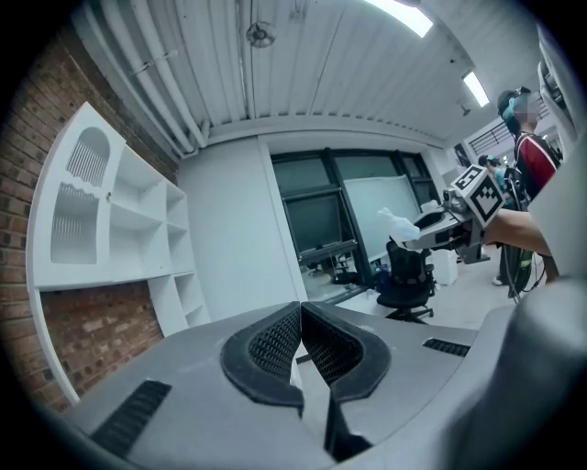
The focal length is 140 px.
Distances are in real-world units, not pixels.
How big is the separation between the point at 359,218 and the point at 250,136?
1.870 m

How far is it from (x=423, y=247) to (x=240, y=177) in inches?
63.21

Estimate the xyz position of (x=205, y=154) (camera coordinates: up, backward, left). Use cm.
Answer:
(96.1, -136.2, 109.5)

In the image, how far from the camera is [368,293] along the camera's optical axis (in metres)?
1.575

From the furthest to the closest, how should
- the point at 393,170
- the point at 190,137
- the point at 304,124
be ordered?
the point at 393,170
the point at 304,124
the point at 190,137

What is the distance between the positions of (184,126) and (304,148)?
5.168 ft

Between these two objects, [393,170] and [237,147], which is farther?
[393,170]

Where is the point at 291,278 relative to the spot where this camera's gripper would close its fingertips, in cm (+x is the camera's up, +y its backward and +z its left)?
(-38.9, -123.6, 6.4)

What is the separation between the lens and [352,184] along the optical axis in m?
2.026

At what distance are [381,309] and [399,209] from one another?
1770 millimetres

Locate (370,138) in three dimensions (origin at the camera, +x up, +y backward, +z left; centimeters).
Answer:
(159.9, -187.5, -121.4)

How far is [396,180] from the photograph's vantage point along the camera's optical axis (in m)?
2.279

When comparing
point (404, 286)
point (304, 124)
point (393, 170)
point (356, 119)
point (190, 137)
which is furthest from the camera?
point (393, 170)

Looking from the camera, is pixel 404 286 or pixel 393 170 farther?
pixel 393 170

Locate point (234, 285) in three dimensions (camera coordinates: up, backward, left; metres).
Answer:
(-0.487, -1.221, 0.598)

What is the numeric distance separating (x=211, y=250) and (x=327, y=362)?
144.1cm

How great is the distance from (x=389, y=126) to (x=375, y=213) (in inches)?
68.53

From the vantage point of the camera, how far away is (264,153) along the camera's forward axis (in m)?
1.491

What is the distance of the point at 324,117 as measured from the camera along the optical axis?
1625 mm

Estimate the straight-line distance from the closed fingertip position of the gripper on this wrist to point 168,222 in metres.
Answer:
1.025

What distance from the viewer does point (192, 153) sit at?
3.900ft

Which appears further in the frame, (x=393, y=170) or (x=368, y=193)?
(x=393, y=170)

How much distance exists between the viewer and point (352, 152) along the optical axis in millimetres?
2131

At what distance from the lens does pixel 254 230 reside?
1344 millimetres

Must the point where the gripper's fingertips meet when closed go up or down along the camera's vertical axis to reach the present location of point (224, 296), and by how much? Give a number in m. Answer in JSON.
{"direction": "down", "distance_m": 0.551}

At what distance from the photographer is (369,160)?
2255mm

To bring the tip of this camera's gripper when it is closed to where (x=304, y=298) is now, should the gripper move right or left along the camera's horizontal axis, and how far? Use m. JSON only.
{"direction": "right", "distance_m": 0.065}
